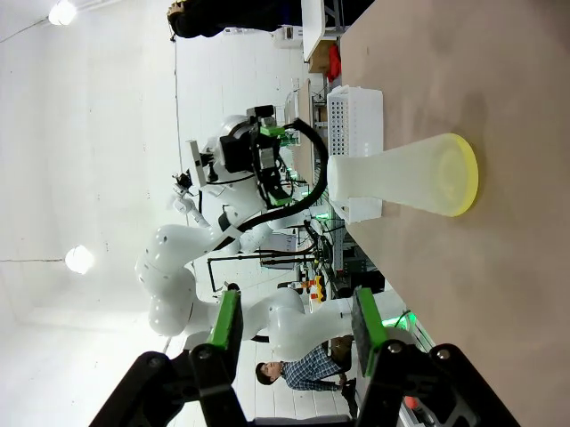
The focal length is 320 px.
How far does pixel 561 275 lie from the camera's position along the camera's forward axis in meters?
0.203

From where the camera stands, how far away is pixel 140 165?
3.980 m

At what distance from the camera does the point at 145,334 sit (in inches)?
134.75

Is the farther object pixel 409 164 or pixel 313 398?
pixel 313 398

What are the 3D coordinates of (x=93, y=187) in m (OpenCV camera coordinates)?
(-2.662, -0.433, 3.898)

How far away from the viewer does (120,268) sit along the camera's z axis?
4253mm

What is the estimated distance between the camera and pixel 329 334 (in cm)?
82.8

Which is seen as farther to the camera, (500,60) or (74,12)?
(74,12)

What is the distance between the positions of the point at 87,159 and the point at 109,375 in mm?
2807

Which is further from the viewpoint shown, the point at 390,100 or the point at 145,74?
the point at 145,74

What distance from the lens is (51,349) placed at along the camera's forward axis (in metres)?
2.944

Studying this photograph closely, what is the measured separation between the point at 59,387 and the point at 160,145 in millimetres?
3231

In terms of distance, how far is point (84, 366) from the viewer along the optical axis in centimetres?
280.9

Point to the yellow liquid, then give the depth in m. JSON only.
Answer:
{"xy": [466, 176], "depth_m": 0.342}

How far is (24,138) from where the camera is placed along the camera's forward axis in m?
3.378

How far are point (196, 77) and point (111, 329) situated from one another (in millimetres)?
3394

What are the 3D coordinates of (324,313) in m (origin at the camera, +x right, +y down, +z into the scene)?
(0.102, 0.255, 0.837)

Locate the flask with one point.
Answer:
[404,178]

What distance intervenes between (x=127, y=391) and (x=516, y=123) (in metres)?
0.356
